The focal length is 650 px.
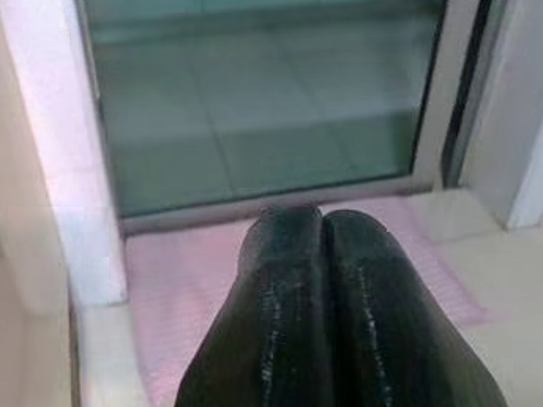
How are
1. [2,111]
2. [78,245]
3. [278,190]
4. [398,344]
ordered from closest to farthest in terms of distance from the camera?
[398,344], [2,111], [78,245], [278,190]

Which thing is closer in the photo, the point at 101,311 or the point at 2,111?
the point at 2,111

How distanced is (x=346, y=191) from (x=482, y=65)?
0.316 m

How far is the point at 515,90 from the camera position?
1014mm

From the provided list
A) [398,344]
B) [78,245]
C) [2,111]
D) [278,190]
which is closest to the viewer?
[398,344]

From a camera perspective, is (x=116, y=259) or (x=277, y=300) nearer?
(x=277, y=300)

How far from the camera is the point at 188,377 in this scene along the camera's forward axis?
0.069 m

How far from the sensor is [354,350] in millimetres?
65

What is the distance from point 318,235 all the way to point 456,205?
1.133m

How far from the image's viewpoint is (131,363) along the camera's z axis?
91.0cm

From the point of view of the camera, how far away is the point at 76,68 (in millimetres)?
730

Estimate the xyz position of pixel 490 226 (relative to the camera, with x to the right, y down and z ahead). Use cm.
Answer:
(38.3, 4.3, 113.1)

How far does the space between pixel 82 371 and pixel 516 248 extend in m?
0.732

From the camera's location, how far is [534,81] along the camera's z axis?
0.971 metres

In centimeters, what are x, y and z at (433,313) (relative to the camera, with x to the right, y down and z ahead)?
(1.7, 1.2, 7.0)

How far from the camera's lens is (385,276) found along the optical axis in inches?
2.89

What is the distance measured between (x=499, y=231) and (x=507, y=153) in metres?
0.145

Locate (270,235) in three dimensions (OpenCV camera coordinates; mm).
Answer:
(0, 5, 86)

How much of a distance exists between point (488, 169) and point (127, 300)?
0.654 metres

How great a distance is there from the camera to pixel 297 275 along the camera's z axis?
7.4cm

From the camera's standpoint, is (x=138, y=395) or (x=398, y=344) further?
(x=138, y=395)

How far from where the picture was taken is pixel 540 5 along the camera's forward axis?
923mm

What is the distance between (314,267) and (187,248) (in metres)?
1.002
